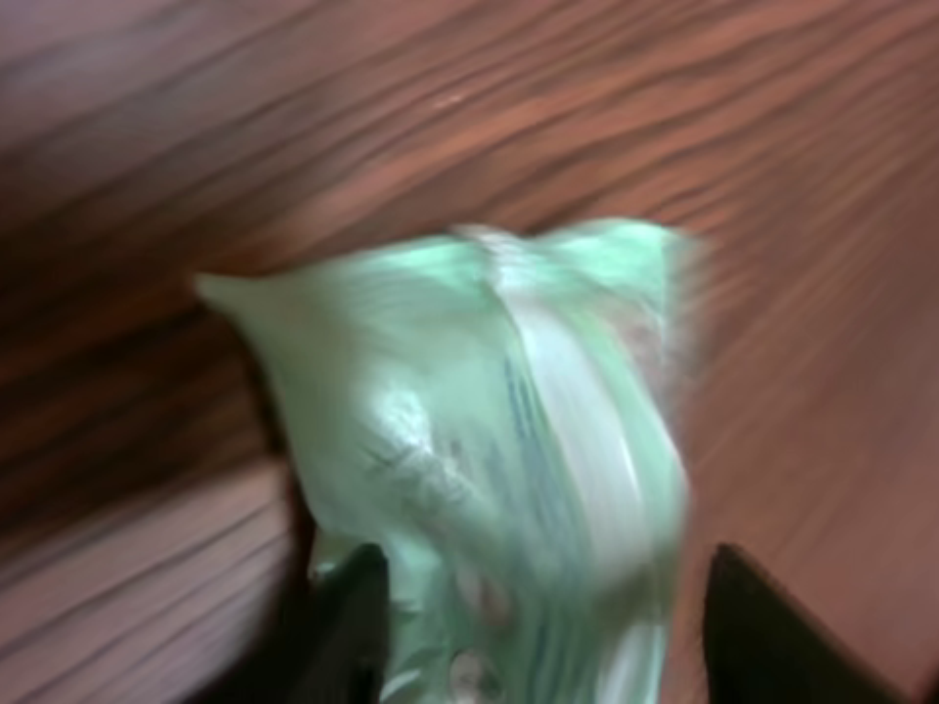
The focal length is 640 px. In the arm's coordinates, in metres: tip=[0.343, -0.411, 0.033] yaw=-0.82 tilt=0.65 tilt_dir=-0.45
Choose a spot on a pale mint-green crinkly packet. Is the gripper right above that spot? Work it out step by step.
Pale mint-green crinkly packet: at (468, 351)
Going straight down, the gripper lands at: (453, 514)
Offset right in the picture ≈ 0.005 m
Offset up in the picture ≈ 0.030 m
Picture right, in the arm's axes = (cos(yaw), sin(yaw)) = (cos(-0.82), sin(-0.82)) = (0.682, -0.731)
Picture up, in the arm's axes = (-sin(yaw), cos(yaw)) = (0.731, 0.682)
Move = offset right × picture right + offset up × picture up = 0.005 × (0.682, -0.731) + 0.030 × (0.731, 0.682) = (0.025, 0.017) m
Goal = tip + move = (0.343, -0.411) + (0.025, 0.017) = (0.368, -0.394) m
Length of the move = √(0.025² + 0.017²) = 0.030 m
Lined up (within 0.02 m)? 0.030 ≥ 0.02, so no
